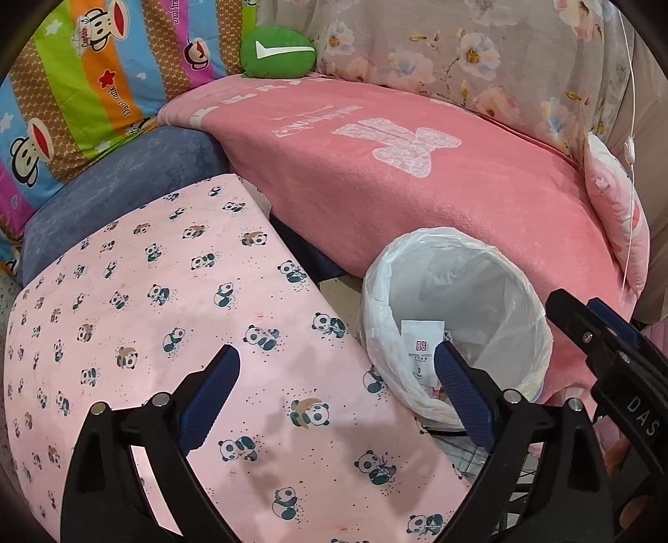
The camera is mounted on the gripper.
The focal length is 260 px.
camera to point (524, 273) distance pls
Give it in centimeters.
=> The camera is 30.3cm from point (524, 273).
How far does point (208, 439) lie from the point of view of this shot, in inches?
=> Looks like 7.0in.
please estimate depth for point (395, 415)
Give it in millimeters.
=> Somewhere near 204mm.
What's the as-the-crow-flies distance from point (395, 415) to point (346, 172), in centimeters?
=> About 36.3cm apart.
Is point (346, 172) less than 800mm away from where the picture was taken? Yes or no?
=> Yes
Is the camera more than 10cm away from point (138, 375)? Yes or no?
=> Yes
